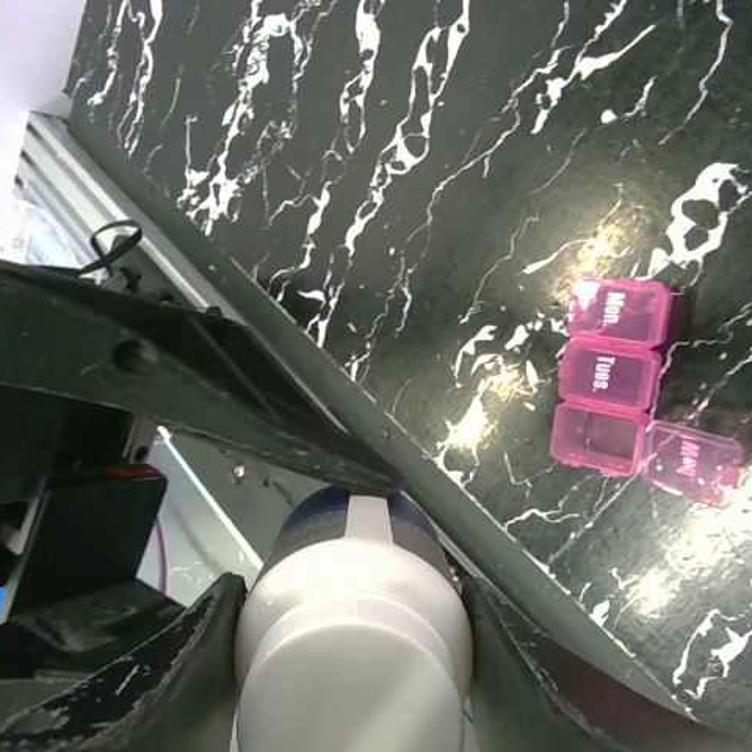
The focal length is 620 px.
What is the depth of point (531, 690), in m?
0.09
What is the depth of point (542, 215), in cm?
29.8
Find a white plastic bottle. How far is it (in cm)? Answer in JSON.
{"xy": [354, 635], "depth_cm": 10.0}
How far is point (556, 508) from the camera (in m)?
0.33
